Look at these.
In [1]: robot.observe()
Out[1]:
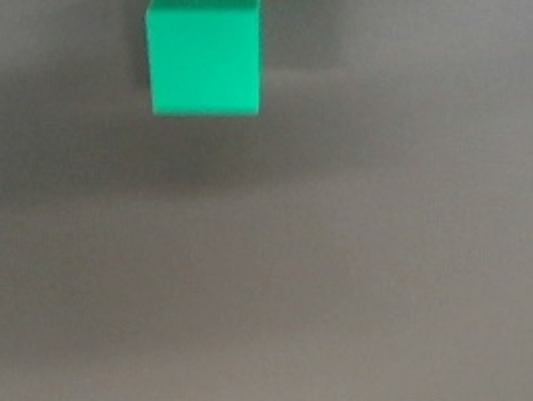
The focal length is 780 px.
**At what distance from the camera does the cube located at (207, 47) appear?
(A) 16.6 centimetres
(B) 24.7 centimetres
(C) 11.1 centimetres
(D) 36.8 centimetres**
B

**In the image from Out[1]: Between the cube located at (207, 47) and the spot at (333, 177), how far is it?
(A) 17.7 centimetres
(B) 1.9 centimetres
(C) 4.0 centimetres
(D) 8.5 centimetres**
D

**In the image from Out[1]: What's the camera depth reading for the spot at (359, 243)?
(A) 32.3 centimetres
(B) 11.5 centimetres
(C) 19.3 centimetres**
A

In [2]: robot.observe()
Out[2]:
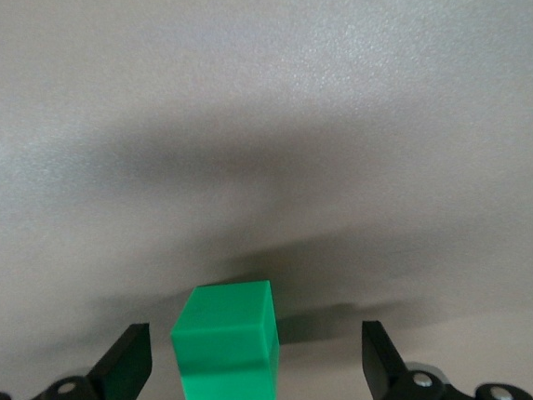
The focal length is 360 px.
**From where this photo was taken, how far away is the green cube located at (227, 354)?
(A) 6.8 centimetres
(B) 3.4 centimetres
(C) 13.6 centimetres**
C

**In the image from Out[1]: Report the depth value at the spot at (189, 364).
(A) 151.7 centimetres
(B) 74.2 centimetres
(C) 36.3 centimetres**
C

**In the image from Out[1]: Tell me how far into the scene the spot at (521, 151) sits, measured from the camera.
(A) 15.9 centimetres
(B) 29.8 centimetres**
B

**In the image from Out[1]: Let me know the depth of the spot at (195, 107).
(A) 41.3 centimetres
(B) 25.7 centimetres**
B

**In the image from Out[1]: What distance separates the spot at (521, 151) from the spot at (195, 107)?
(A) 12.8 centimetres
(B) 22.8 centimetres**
A

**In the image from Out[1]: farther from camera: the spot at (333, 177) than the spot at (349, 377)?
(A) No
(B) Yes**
A

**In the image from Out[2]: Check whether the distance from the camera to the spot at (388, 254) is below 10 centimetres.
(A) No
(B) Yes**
A

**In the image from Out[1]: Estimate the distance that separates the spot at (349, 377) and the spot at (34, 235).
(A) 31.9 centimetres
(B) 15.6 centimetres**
B

